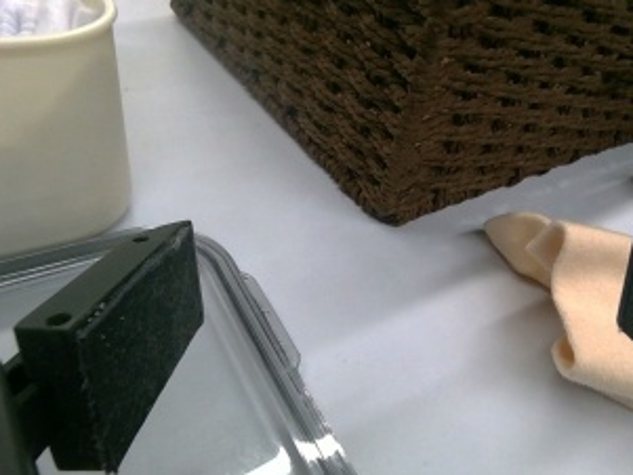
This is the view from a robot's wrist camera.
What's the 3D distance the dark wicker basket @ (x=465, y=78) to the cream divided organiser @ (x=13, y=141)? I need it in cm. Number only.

14.5

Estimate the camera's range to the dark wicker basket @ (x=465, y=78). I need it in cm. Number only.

16.2

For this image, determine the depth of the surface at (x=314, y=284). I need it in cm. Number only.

17.2

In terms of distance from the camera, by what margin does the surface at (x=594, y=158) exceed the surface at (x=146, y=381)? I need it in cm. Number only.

18.6

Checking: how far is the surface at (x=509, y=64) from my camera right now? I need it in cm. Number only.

16.8

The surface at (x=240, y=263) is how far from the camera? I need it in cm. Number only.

17.6

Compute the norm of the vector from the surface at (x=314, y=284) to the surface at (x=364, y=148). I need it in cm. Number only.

6.2

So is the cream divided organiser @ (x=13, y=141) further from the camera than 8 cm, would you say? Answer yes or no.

yes

